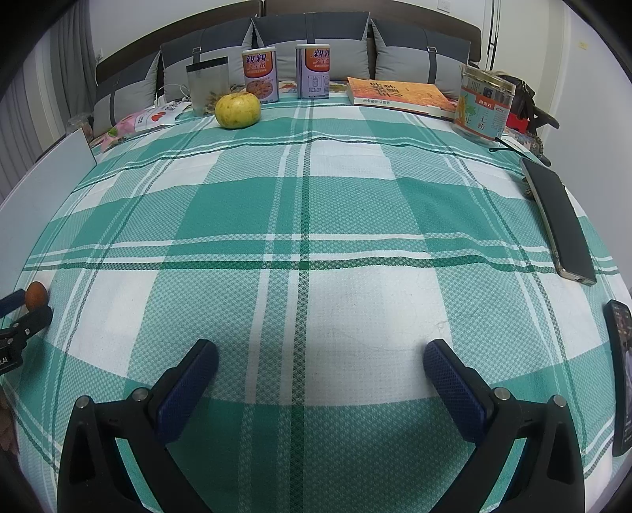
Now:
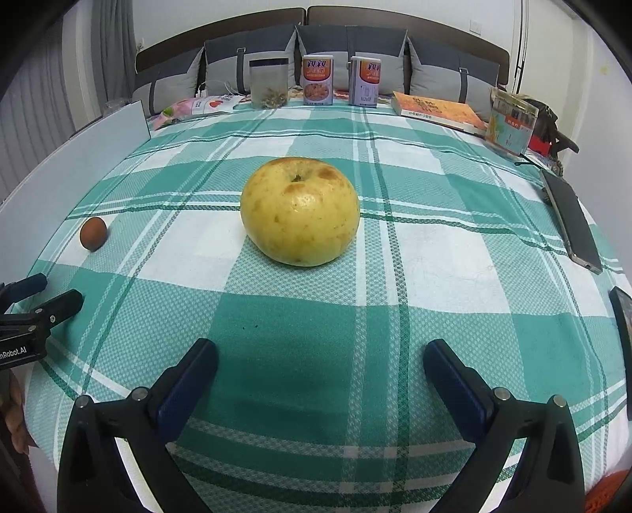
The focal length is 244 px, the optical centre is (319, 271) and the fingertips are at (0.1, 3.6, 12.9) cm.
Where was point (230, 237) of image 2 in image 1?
[133, 307]
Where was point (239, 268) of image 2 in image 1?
[138, 350]
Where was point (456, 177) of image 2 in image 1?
[411, 181]
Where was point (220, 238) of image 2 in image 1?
[124, 309]
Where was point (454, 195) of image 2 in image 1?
[403, 211]
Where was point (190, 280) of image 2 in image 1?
[103, 361]
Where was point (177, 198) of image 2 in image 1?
[98, 253]
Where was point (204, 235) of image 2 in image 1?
[113, 305]
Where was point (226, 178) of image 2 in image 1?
[139, 223]
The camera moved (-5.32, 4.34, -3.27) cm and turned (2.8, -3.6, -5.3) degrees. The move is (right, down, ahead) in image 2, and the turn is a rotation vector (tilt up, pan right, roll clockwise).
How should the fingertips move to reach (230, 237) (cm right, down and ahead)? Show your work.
Match in image 1: (133, 307)
Lens distortion: too large to triangulate
Depth by eye ≈ 16.2 cm
Right of the camera ≈ -6.2 cm
Down from the camera ≈ -2.4 cm
From the fingertips = (right, down, depth) - fingertips = (-6.2, -2.4, 16.2) - (0.1, 3.6, 12.9) = (-6.3, -6.0, 3.3) cm
Between the fingers? no
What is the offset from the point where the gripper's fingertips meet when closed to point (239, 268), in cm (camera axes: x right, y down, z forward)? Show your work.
Match in image 1: (138, 350)
Lens distortion: too large to triangulate
Depth by eye ≈ 14.3 cm
Right of the camera = (x - centre x) * depth / focal length = (239 - 319) * 14.3 / 244 = -4.7 cm
Down from the camera = (y - centre y) * depth / focal length = (268 - 271) * 14.3 / 244 = -0.2 cm
From the fingertips = (right, down, depth) - fingertips = (-4.7, -0.2, 14.3) - (0.1, 3.6, 12.9) = (-4.8, -3.8, 1.4) cm
Between the fingers? no
